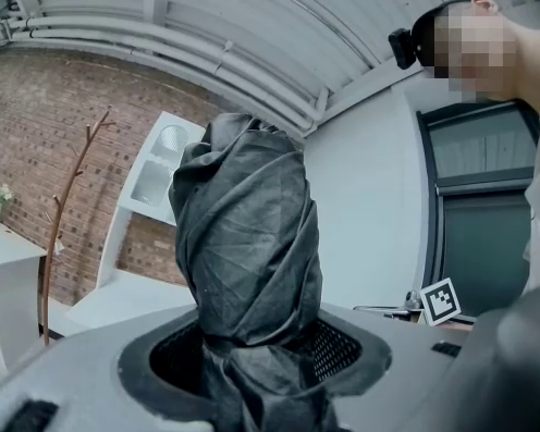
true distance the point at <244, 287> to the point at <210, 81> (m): 1.72
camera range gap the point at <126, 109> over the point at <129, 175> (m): 0.21
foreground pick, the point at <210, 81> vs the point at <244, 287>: point at <244, 287>
